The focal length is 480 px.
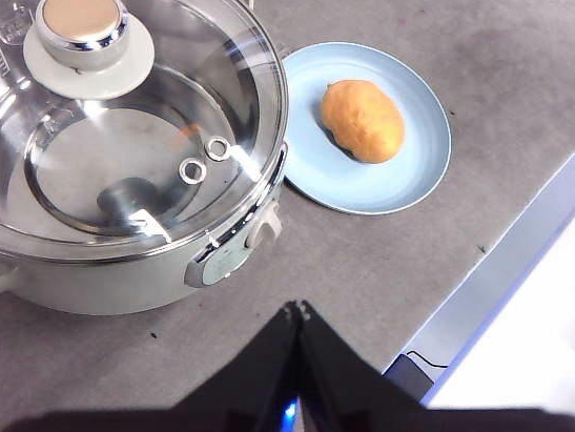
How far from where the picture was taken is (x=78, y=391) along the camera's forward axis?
358 millimetres

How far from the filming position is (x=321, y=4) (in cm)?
56.2

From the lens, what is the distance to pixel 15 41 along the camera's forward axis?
344 mm

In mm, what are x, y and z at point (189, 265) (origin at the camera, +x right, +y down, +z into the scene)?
(-62, 31, 304)

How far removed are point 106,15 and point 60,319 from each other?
23.6 cm

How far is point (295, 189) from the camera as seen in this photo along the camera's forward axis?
1.497 feet

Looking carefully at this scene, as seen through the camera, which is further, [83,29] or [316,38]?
[316,38]

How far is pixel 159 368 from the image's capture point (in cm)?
37.4

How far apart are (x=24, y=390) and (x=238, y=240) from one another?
7.76 inches

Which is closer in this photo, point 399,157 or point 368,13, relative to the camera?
point 399,157

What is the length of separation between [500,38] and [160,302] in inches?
20.45

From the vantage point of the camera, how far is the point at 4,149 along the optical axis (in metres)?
0.36

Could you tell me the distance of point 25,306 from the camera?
376mm

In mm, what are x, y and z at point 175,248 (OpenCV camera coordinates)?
(-65, 19, 278)

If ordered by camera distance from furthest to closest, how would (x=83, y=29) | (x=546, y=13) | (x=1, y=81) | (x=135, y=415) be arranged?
(x=546, y=13)
(x=1, y=81)
(x=83, y=29)
(x=135, y=415)

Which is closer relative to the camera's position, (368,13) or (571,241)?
(571,241)

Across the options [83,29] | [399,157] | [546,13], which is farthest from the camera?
[546,13]

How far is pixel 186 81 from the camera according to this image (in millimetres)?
397

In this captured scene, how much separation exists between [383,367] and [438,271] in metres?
0.11

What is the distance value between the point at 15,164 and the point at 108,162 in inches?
2.56

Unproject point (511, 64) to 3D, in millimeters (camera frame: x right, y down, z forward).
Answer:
(271, -184, 578)

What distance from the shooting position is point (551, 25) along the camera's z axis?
0.62 meters

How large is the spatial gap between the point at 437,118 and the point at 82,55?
363mm
